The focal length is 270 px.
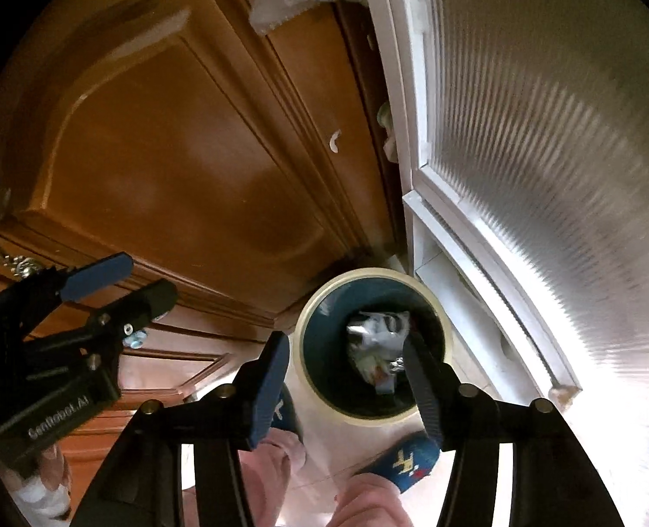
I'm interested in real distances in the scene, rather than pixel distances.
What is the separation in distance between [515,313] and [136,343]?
25.9cm

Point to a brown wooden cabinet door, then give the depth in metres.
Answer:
(168, 149), 0.165 metres

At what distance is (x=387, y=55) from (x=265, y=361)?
0.180 metres

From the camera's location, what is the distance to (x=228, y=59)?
13.1cm

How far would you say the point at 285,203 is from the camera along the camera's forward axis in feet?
0.971

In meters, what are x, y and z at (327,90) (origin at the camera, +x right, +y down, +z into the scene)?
(0.000, -0.145, 0.193)

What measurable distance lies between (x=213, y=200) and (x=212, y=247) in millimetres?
72

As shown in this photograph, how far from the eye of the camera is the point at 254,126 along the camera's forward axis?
0.192 m

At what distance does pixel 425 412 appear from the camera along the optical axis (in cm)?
7.5

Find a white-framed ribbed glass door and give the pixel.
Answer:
[542, 158]

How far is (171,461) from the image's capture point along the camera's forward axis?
1.98 inches

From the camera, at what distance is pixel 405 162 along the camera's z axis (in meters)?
0.235

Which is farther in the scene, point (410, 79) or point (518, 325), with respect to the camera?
point (518, 325)

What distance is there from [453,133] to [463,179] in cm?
4.0

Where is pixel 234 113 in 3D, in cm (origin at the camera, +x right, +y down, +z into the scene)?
(-6.9, -11.2, 17.2)

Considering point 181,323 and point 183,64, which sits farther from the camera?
point 181,323

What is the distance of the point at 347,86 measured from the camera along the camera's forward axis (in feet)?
0.644

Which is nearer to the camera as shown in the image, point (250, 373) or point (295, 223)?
point (250, 373)

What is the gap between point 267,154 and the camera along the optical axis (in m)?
0.226
